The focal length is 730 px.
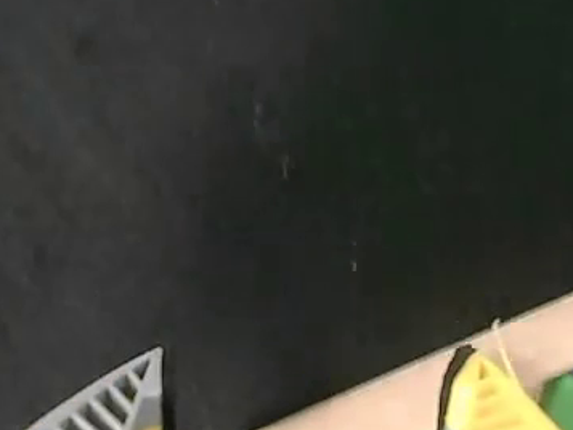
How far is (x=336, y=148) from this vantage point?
0.463ft

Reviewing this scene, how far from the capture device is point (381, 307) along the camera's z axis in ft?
0.46

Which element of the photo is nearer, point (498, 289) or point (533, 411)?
point (533, 411)

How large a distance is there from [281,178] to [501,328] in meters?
0.05

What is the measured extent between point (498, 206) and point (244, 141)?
1.91 inches

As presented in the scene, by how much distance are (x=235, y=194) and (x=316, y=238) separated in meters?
0.02

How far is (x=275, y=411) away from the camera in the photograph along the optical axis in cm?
14.0

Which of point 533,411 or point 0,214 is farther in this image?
point 0,214

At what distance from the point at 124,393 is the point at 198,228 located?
1.52 inches

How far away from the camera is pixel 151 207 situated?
14.0 cm

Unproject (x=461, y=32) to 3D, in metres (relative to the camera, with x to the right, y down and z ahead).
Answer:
(0.032, -0.033, 0.142)

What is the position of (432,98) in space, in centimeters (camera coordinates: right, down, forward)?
(2.7, -2.1, 14.2)

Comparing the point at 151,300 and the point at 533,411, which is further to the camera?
the point at 151,300

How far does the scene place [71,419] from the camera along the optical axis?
102mm

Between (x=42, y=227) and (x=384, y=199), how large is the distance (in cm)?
6.6

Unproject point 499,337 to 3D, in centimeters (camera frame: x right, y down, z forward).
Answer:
(3.9, 2.3, 13.8)

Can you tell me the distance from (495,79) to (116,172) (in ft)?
0.24

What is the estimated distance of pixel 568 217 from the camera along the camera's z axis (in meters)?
0.14

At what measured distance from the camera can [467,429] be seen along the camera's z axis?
107mm

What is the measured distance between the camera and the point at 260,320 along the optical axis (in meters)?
0.14

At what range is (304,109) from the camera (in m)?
0.14
